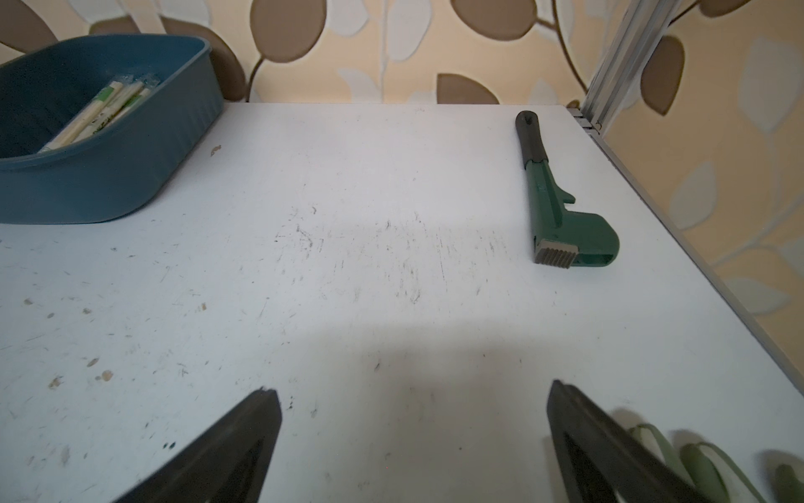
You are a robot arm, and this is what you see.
- the dark teal storage box at pixel <85, 182> distance from viewpoint: 0.206 metres
- L/R of the dark teal storage box at pixel <85, 182> w.r.t. gripper: left
